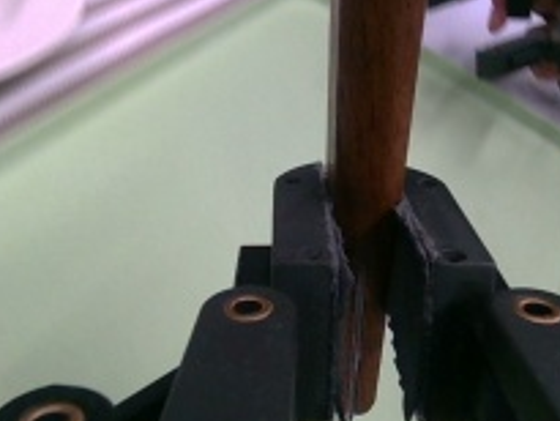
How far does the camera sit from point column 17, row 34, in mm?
287 millimetres
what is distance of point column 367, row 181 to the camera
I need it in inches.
3.5 inches
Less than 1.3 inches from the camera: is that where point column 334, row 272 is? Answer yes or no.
no
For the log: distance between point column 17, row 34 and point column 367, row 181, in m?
0.256 metres
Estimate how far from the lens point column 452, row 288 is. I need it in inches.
3.0 inches
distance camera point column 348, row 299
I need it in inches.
3.5 inches
